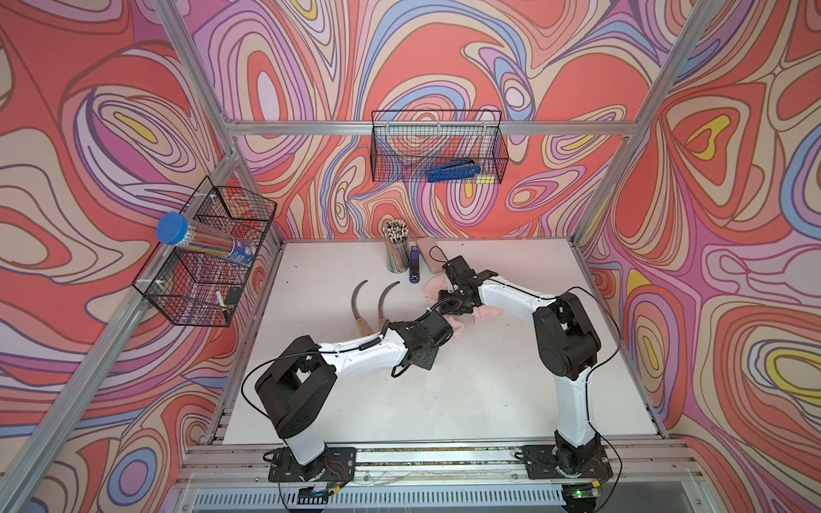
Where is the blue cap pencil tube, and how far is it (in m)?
(215, 242), 0.706 m
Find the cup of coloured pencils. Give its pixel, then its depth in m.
(398, 259), 1.076 m
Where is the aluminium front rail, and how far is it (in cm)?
(246, 464), 76.0 cm
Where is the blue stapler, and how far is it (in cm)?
(414, 252), 115.2 cm
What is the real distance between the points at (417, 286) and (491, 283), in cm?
43.5
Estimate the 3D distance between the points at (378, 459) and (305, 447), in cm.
24.2
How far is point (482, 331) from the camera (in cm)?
98.1
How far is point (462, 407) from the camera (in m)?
0.847
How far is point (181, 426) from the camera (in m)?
0.752
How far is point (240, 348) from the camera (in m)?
0.993
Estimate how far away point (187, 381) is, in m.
0.779
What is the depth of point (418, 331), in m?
0.689
